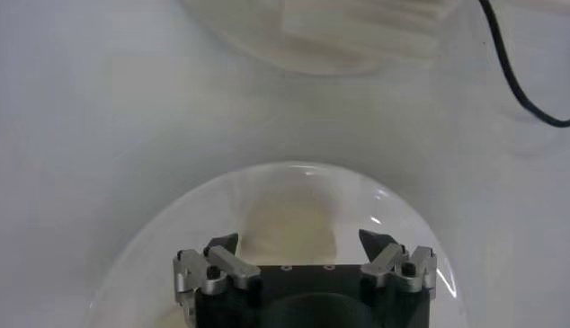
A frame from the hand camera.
viewer distance to point (51, 106) = 0.227 m
viewer distance to point (372, 102) = 0.286 m
distant one of point (126, 265), point (167, 79) = point (167, 79)
line length point (126, 265) to point (167, 79) = 0.148 m
distance camera to point (387, 181) = 0.283 m
